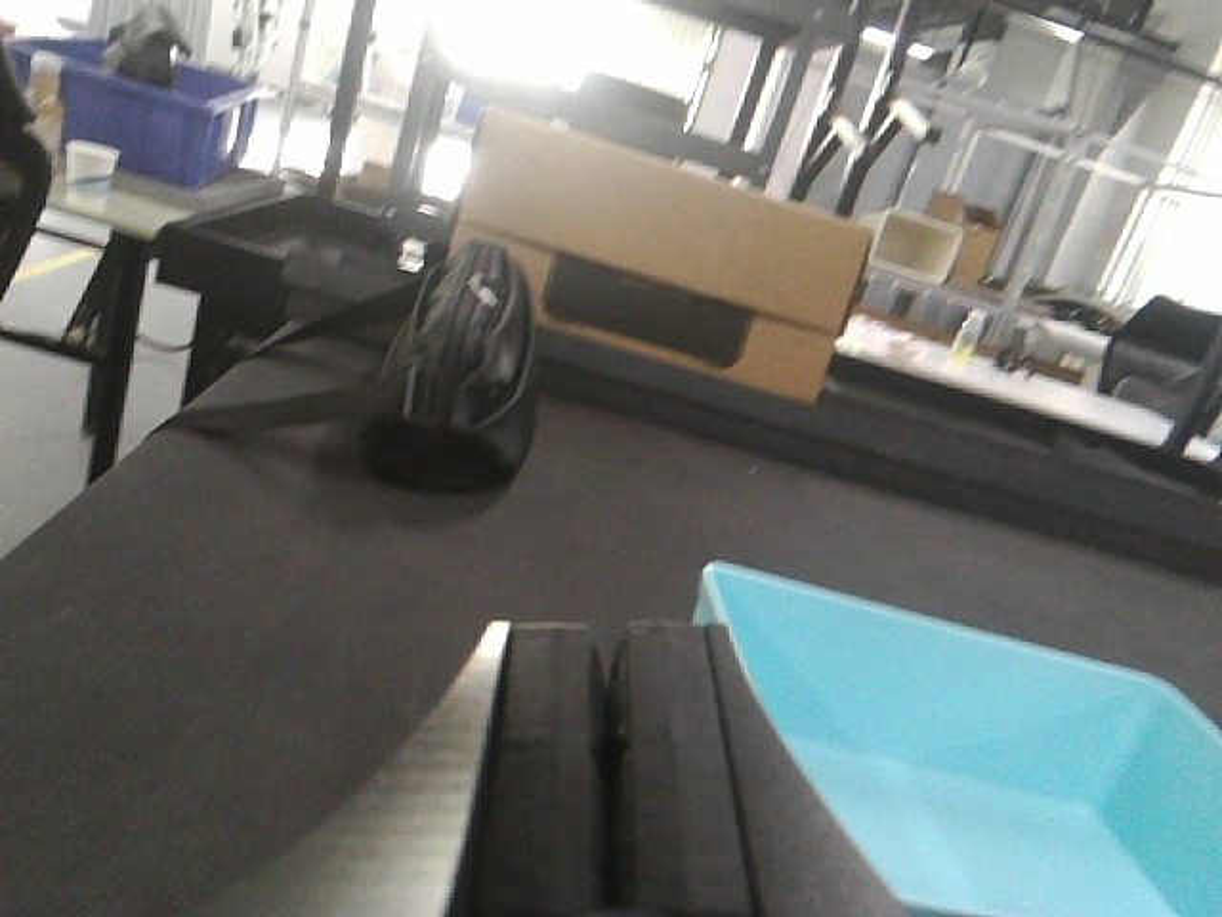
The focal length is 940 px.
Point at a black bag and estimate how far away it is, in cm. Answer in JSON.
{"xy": [451, 400], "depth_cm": 70.8}
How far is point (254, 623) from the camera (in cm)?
53.4
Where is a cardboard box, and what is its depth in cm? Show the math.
Position in the image: (718, 256)
Edges: (462, 196), (844, 318)
Apparent size = √((844 - 462)² + (318 - 196)²) = 401 px
Actual size ≈ 44.9 cm
Depth = focal length × actual size / apparent size = 940 × 44.9 / 401 = 105.3 cm
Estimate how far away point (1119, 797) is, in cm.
58.3
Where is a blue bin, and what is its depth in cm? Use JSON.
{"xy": [1012, 778], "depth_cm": 59.7}
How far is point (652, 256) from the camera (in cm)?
105.2
